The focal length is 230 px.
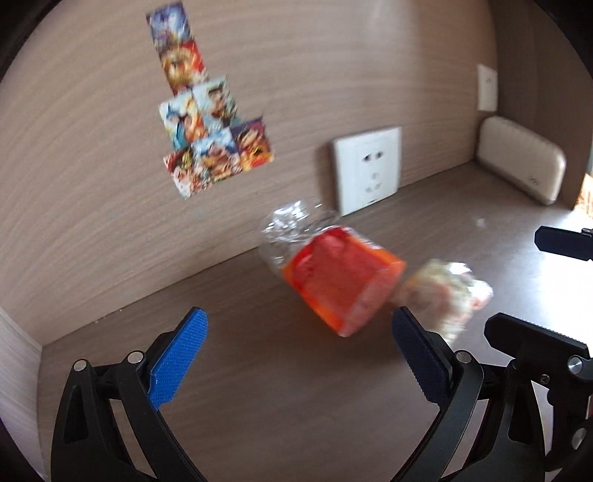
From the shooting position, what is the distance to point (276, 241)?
6.68 inches

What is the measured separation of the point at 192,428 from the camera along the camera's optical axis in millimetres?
111

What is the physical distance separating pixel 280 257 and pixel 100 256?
17.7cm

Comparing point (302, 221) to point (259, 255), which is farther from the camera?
point (259, 255)

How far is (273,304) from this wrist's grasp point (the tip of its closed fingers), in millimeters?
54

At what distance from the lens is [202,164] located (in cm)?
16.1

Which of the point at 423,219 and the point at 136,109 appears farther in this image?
the point at 423,219

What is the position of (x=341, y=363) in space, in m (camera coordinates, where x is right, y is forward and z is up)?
(0.029, 0.136, -0.076)

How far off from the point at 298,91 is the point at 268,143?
0.170ft

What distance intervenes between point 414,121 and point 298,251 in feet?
0.692

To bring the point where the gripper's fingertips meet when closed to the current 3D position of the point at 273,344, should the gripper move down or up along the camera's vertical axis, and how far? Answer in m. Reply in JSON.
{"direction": "down", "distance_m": 0.035}

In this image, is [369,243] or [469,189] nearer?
[369,243]

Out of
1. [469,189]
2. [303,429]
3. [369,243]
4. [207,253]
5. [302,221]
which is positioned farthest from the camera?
[469,189]

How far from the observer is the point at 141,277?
19.4cm

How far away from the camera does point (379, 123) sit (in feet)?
0.653

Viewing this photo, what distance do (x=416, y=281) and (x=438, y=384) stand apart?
0.281 ft

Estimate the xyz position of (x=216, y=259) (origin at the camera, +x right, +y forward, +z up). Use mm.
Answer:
(-81, 222, -11)

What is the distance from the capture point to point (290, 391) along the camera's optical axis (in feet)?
0.417

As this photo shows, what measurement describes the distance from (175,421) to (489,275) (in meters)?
0.287

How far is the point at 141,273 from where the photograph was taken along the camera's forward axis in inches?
7.53

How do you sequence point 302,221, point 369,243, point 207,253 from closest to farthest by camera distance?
1. point 369,243
2. point 302,221
3. point 207,253

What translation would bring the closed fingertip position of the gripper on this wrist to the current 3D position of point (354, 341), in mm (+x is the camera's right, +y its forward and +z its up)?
(40, 15, -30)

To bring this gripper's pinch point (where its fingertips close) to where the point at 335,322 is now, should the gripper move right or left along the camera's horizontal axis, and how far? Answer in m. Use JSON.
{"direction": "right", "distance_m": 0.023}

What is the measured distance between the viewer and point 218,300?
0.628ft

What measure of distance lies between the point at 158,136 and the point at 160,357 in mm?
149

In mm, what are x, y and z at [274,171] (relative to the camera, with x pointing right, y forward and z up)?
(-20, 191, 68)

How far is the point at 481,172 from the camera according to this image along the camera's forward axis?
274 mm
